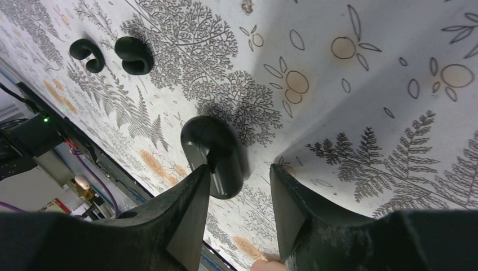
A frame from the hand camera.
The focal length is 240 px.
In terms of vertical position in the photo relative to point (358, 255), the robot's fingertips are further up.
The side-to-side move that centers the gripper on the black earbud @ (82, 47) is 0.123 meters left.
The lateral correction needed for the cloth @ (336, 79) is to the right.
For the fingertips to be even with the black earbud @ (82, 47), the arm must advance 0.093 meters.
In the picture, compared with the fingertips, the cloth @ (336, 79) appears higher.
